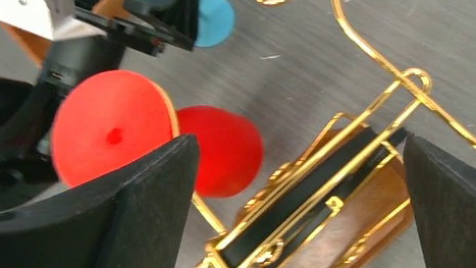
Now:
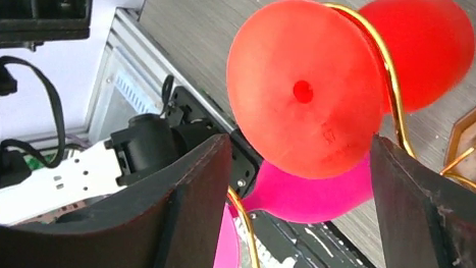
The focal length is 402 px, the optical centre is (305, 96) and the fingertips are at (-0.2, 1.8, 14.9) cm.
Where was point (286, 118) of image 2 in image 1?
[96, 153]
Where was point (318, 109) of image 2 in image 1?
[124, 149]
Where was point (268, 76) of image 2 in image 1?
[91, 122]
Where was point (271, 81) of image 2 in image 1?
[93, 125]
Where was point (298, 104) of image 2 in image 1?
[109, 144]
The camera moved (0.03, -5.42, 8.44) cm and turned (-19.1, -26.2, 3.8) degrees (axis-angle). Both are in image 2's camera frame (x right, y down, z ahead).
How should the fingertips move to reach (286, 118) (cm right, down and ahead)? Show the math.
In image 1: (96, 153)
Lens distortion: small
Without the rotation = (96, 153) rotated by (19.1, 26.2, -3.8) degrees = (296, 23)
Shift in y = 23 - 118 = -95 px
Pixels from centre = 23 - 96 = -73 px
Depth = (focal length × move down - pixels from centre × move ahead) / shift = (402 × (-5.42) - (-73) × 8.44) / (-95) = (-2178.84 - (-616.12)) / (-95) = -1562.72 / (-95) = 16.4 cm
Right of the camera = (x - centre x) × depth / focal length = (286 - 305) × 16.4 / 402 = -0.8 cm
Down from the camera = (y - centre y) × depth / focal length = (118 - 96) × 16.4 / 402 = 0.9 cm
From the fingertips = (right, down, depth) - fingertips = (-0.8, 0.9, 16.4) - (-0.2, 1.8, 14.9) = (-0.6, -0.9, 1.5) cm
Is that point where the fingertips would close? no
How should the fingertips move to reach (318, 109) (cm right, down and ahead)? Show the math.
In image 1: (124, 149)
Lens distortion: small
Without the rotation = (124, 149) rotated by (19.1, 26.2, -3.8) degrees = (319, 18)
Shift in y = 18 - 109 = -91 px
Pixels from centre = 18 - 96 = -78 px
Depth = (focal length × move down - pixels from centre × move ahead) / shift = (402 × (-5.42) - (-78) × 8.44) / (-91) = (-2178.84 - (-658.32)) / (-91) = -1520.52 / (-91) = 16.7 cm
Right of the camera = (x - centre x) × depth / focal length = (318 - 305) × 16.7 / 402 = 0.5 cm
Down from the camera = (y - centre y) × depth / focal length = (109 - 96) × 16.7 / 402 = 0.5 cm
From the fingertips = (right, down, depth) - fingertips = (0.5, 0.5, 16.7) - (-0.2, 1.8, 14.9) = (0.7, -1.3, 1.8) cm
Is that point where the fingertips would close? no
